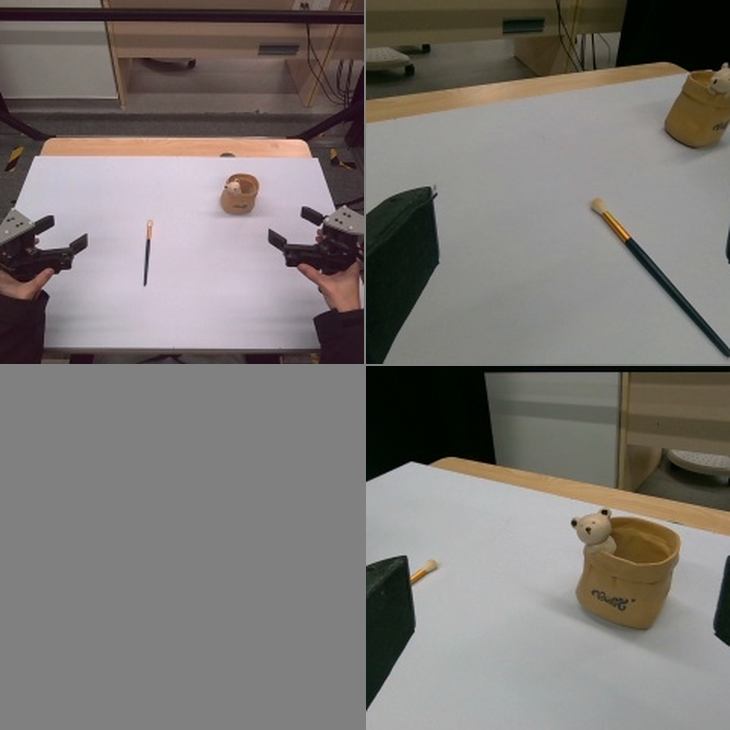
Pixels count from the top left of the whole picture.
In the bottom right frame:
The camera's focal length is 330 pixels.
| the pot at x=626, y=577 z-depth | 26.0 centimeters |
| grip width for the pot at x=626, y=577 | 7.3 centimeters |
